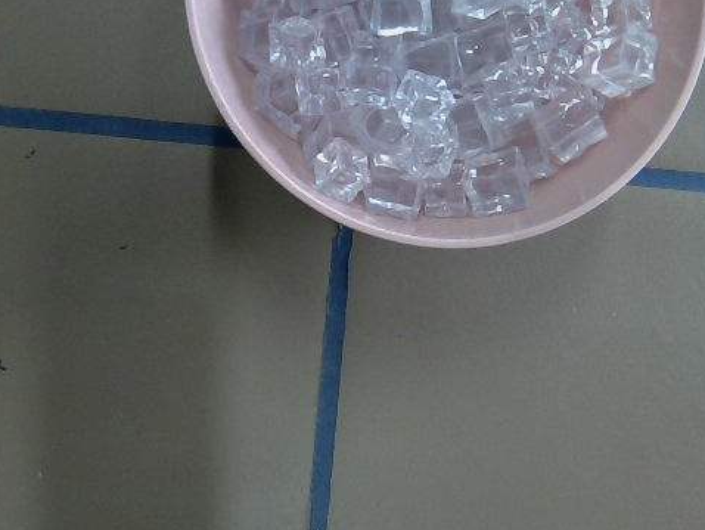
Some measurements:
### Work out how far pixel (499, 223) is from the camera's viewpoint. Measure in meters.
Close to 0.277 m.

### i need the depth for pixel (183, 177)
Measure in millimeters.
344 mm from the camera.

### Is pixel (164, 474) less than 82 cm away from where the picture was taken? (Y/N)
Y.

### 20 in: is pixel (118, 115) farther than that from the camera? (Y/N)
N.

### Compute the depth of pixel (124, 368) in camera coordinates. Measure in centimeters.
Roughly 34.5 cm from the viewpoint.

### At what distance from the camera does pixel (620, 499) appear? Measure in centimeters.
It's about 36.2 cm away.

